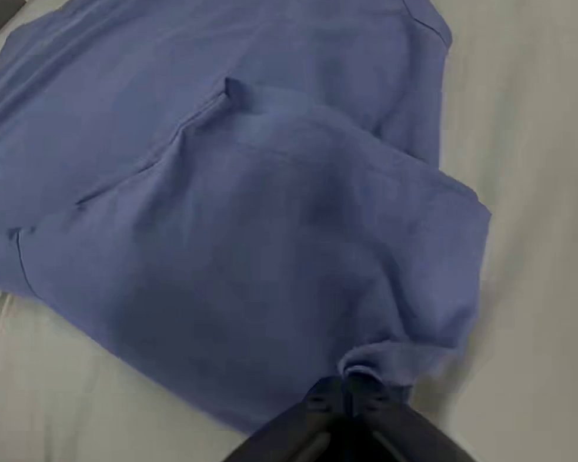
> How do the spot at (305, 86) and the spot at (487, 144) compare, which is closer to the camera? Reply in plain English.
That would be the spot at (487, 144).
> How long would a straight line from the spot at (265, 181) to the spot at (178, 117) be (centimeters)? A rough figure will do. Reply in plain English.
About 7 cm, straight-line.
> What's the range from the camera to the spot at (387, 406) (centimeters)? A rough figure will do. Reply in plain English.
The spot at (387, 406) sits about 8 cm away.
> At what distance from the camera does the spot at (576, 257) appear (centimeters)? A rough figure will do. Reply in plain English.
10 cm or so.
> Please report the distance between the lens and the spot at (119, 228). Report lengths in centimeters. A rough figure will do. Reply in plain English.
Roughly 16 cm.
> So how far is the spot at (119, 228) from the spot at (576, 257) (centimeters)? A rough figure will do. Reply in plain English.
I'd say 22 cm.
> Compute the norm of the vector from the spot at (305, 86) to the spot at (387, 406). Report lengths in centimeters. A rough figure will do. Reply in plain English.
Around 16 cm.
